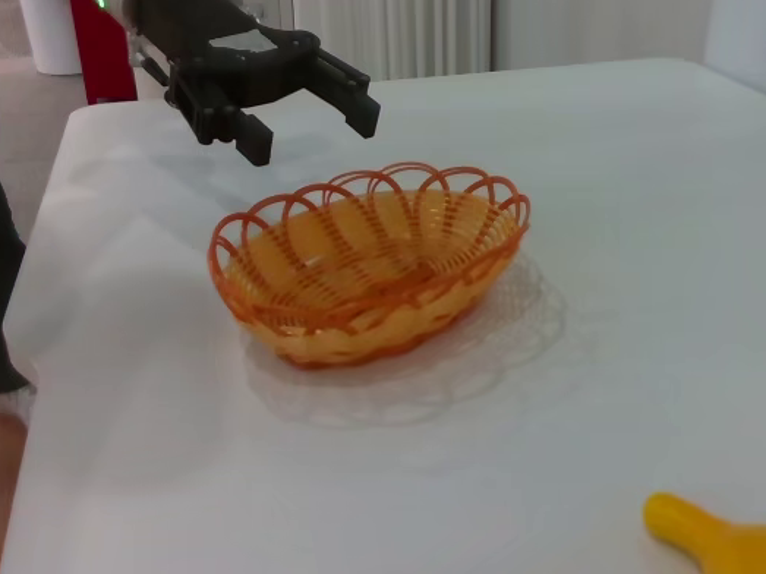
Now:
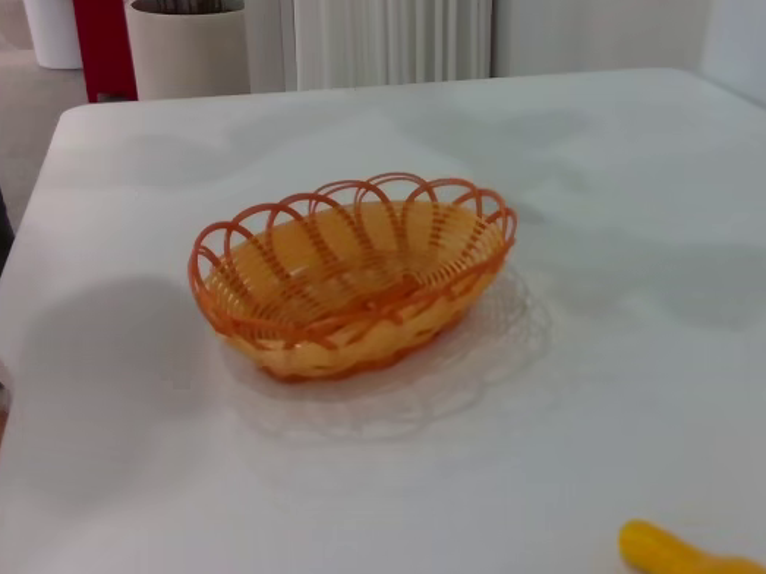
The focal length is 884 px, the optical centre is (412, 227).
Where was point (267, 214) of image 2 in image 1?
[282, 205]
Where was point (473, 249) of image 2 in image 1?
[487, 236]
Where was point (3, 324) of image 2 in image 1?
[24, 320]
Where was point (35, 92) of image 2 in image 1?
[35, 98]
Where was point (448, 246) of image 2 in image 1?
[462, 234]
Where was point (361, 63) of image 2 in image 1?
[361, 61]
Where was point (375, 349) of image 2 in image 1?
[394, 334]
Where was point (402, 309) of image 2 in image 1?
[420, 294]
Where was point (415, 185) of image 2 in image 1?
[427, 174]
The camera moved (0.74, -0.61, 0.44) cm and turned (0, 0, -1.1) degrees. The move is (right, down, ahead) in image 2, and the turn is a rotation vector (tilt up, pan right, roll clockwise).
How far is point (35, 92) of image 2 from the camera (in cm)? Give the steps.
Same point in image 1: (35, 98)
Lens distortion: small
Without the rotation = (35, 98) rotated by (0, 0, 1.1) degrees = (38, 91)
Disparity in x = 38 - 35 = 3 px, too small to triangulate
Depth by eye ~ 320.6 cm
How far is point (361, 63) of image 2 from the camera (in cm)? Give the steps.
Same point in image 1: (361, 61)
Lens distortion: small
Without the rotation = (361, 61) rotated by (0, 0, 1.1) degrees = (364, 60)
Disparity in x = 364 - 361 = 3 px, too small to triangulate
Depth by eye ~ 185.2 cm
